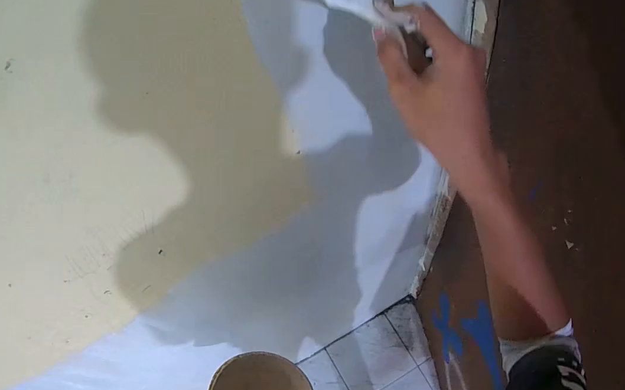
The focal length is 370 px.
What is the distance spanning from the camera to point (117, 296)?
52.6 cm

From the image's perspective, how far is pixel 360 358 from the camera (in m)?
1.43

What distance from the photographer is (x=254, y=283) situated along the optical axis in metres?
0.73

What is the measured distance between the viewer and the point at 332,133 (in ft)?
1.74

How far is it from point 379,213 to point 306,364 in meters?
0.99

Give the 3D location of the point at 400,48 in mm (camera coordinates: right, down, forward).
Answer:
(69, -117, 263)

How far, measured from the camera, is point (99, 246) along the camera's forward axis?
433mm

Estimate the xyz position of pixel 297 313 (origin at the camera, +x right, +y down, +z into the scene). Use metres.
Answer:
(-0.041, 0.343, 1.018)

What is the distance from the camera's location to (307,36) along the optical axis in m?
0.39

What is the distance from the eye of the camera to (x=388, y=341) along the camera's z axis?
144.8 centimetres

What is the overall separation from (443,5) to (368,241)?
1.873 feet

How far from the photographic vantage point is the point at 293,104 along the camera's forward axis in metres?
0.46

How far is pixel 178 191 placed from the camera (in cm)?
45.0

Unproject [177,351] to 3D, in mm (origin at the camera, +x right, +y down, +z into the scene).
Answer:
(-330, 380, 788)
